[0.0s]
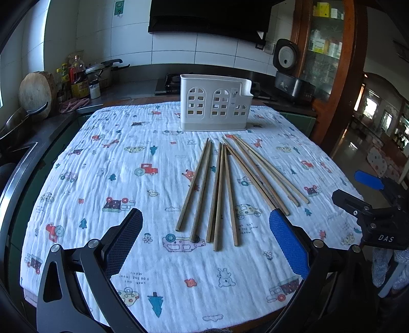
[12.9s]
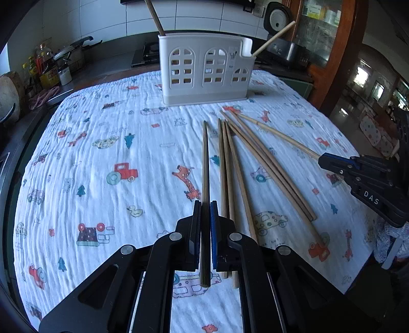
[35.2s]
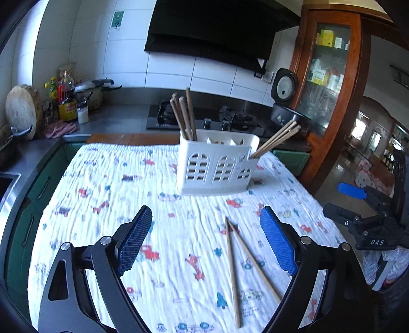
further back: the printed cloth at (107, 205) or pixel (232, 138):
pixel (232, 138)
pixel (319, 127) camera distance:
98.5 centimetres
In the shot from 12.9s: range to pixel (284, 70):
71.9 centimetres
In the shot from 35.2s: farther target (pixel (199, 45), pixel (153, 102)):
pixel (153, 102)
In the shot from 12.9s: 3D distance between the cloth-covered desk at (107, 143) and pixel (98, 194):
9.1 centimetres
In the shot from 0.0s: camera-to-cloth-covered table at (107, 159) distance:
29.4 centimetres
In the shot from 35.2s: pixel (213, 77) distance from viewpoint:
102.9 centimetres
